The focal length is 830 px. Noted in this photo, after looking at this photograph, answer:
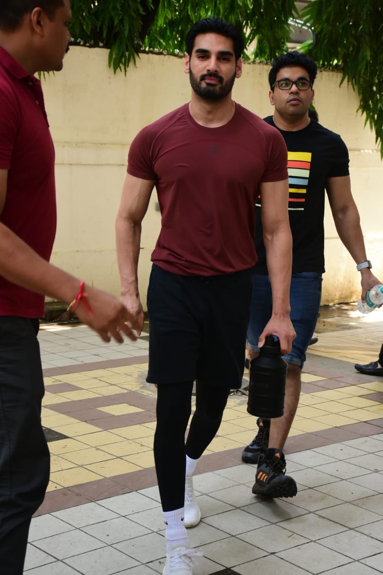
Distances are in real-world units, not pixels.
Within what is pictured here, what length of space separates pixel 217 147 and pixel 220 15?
748 centimetres

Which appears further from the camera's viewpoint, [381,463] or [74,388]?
[74,388]

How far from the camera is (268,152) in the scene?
3.54m

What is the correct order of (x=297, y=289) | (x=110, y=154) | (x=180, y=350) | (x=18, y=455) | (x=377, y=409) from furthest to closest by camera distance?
(x=110, y=154) > (x=377, y=409) > (x=297, y=289) > (x=180, y=350) > (x=18, y=455)

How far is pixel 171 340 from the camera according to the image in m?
3.39

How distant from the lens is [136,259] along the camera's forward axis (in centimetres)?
358

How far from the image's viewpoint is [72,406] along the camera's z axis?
577cm

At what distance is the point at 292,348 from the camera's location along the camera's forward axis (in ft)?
14.2

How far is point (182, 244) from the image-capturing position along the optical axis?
11.3ft

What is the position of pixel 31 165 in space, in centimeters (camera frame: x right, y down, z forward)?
(-47, -36, 243)

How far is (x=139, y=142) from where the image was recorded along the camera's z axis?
351 centimetres

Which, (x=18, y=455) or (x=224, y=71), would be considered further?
(x=224, y=71)

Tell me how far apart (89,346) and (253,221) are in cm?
454

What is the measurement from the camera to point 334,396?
248 inches

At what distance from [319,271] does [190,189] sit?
1.41 m

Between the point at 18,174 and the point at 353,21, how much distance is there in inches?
327

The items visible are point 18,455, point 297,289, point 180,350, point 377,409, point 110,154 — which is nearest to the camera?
point 18,455

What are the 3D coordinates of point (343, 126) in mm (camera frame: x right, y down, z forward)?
(2023, -2139, 11016)

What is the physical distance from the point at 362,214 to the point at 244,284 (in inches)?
314

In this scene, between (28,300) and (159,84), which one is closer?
(28,300)

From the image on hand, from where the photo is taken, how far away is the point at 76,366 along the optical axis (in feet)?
23.1

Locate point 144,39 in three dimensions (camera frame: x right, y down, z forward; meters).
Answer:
(-0.55, -2.92, 9.73)

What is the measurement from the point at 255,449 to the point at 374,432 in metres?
1.04
